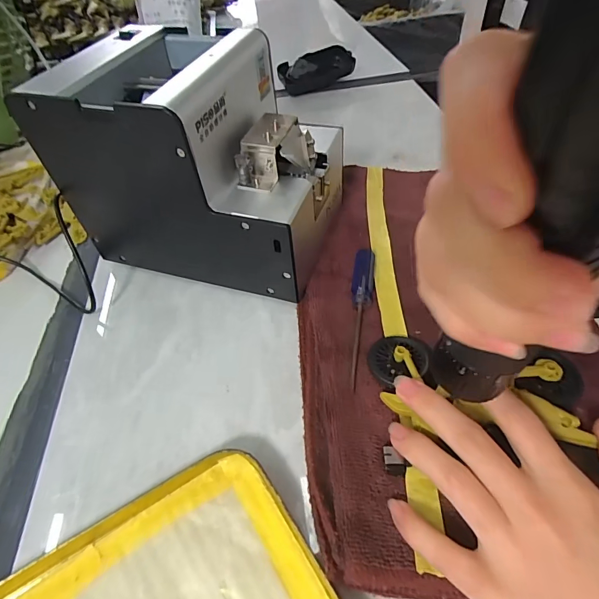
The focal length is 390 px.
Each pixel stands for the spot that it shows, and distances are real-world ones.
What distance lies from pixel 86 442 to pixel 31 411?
0.052 m

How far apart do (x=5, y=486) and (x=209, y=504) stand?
12.6 centimetres

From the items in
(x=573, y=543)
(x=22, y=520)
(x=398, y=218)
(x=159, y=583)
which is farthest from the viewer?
(x=398, y=218)

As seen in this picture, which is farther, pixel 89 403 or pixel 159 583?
pixel 89 403

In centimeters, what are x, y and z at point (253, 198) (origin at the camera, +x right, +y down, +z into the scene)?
(-3.1, -6.8, 26.1)

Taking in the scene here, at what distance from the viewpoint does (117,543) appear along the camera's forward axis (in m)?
0.198

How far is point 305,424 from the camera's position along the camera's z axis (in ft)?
0.751

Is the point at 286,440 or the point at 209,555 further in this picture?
the point at 286,440

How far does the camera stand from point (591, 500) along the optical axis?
0.165 m

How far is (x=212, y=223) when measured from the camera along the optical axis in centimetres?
25.9

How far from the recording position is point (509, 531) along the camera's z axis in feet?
0.543

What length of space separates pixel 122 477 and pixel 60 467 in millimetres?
38

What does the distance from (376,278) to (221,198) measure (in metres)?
0.127

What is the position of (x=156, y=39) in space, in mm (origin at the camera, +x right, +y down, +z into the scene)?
(-106, -192, 288)

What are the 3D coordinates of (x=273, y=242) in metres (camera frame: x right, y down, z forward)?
(-0.017, -0.037, 0.251)

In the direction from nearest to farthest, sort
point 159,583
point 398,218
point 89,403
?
point 159,583, point 89,403, point 398,218

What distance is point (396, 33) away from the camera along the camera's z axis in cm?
111.6

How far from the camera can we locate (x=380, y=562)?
0.176 meters

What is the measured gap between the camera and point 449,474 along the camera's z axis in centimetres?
17.8

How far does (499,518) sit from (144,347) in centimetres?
23.7

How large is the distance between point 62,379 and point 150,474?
102mm

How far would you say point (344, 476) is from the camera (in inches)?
7.95

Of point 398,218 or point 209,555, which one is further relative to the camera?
point 398,218
